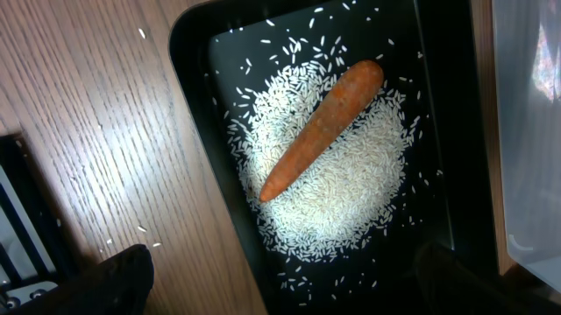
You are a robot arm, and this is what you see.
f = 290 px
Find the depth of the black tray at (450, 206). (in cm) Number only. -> 25.3
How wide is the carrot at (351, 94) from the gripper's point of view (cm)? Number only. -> 2.2
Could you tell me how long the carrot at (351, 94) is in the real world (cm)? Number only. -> 12.7
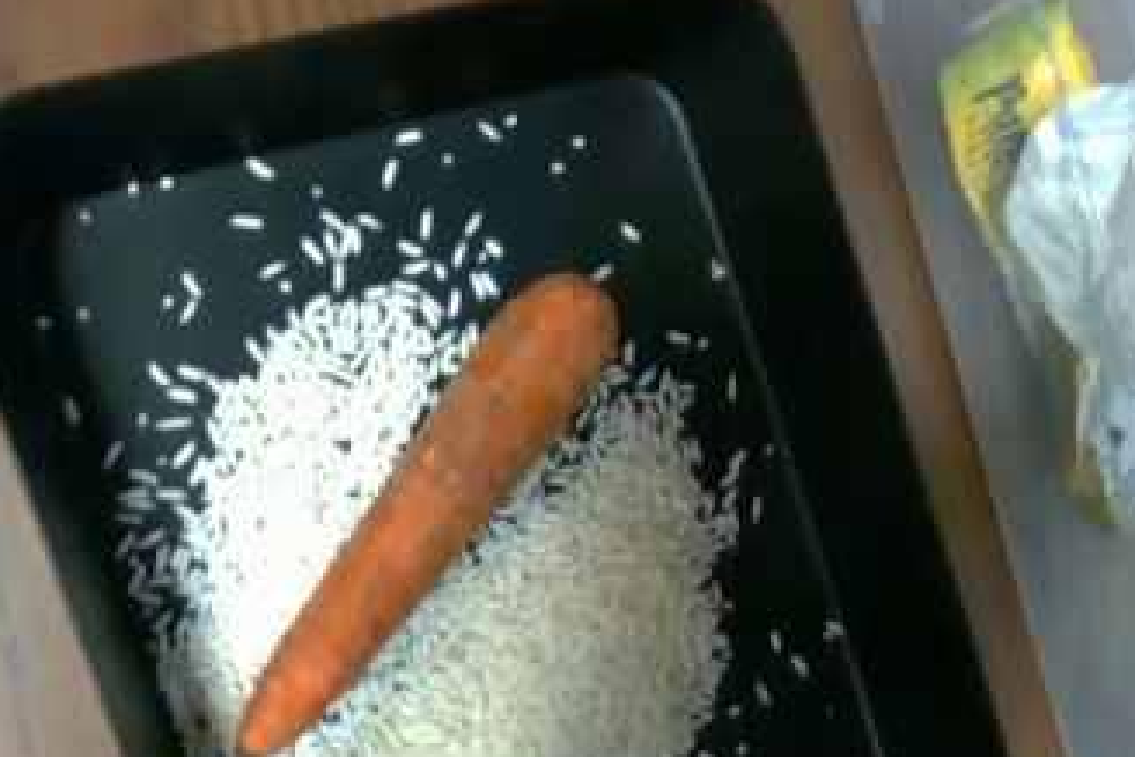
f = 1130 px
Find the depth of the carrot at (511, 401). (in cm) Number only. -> 24.8
